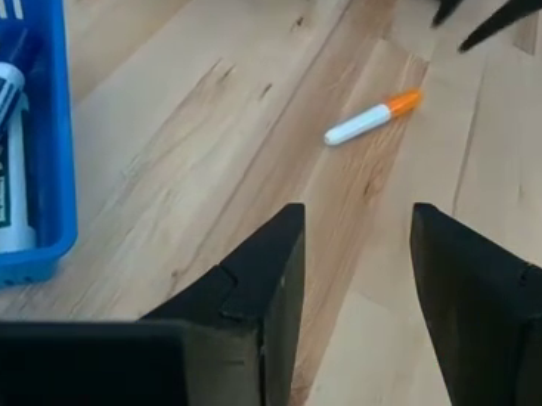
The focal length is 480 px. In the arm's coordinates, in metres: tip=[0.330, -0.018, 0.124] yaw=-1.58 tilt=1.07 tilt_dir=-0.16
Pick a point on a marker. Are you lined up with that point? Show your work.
Marker: at (371, 118)
Spot straight below the gripper: (261, 379)
Offset right in the picture: about 0.056 m
Offset up in the picture: about 0.156 m
Picture right, in the arm's axes = (cos(yaw), sin(yaw)) = (cos(-1.58), sin(-1.58)) = (-0.009, -1.000)
Picture up, in the arm's axes = (-sin(yaw), cos(yaw)) = (1.000, -0.009)
Move = offset right * picture right + offset up * picture up = 0.056 * (-0.009, -1.000) + 0.156 * (1.000, -0.009) = (0.155, -0.057) m
New position = tip + move = (0.330, -0.018) + (0.155, -0.057) = (0.485, -0.075) m
Length of the move = sqrt(0.155^2 + (-0.057)^2) = 0.165 m
Lined up (within 0.02 m)? 0.165 >= 0.02, so no
